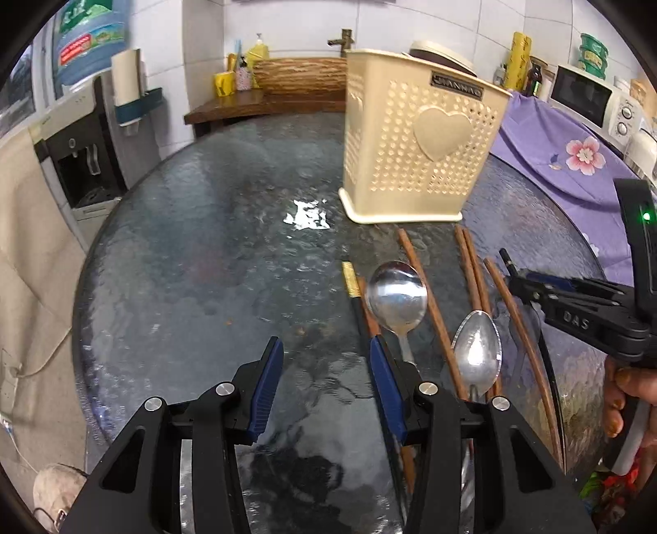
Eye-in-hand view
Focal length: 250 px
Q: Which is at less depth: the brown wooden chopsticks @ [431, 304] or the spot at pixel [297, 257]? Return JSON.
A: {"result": "brown wooden chopsticks @ [431, 304]"}
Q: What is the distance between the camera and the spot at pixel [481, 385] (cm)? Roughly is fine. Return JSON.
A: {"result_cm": 13}
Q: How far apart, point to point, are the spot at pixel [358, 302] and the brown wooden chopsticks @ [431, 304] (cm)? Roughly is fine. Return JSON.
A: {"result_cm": 5}
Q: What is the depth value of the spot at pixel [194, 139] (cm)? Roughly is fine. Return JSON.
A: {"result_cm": 72}
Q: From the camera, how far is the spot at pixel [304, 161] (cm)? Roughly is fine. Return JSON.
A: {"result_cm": 33}
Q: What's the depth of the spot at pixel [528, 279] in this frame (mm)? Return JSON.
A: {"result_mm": 163}
